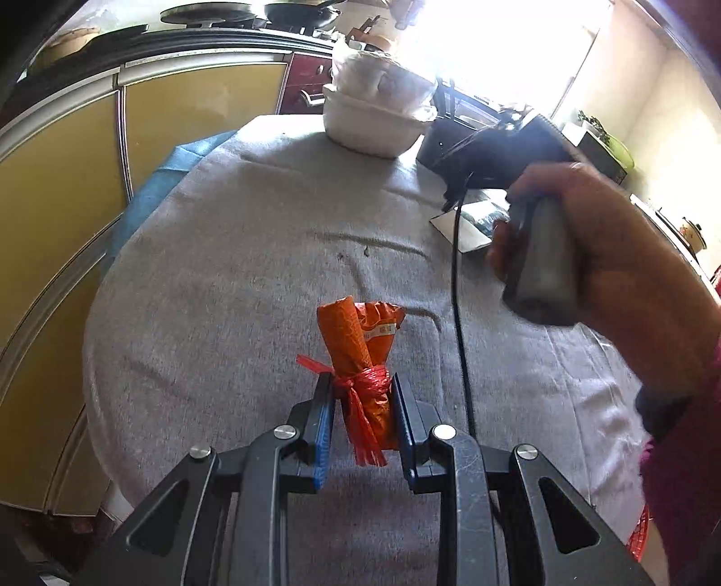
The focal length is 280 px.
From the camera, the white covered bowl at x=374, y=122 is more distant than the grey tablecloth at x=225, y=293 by 6.2 inches.
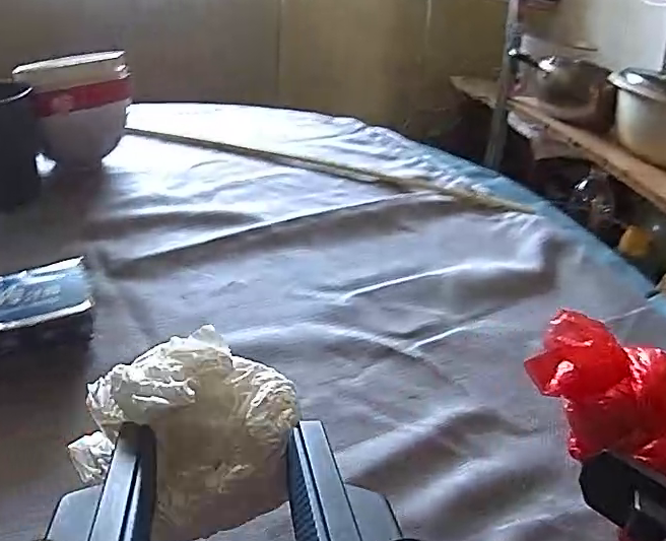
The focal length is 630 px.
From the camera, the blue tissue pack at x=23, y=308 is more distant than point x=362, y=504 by 9.4 inches.
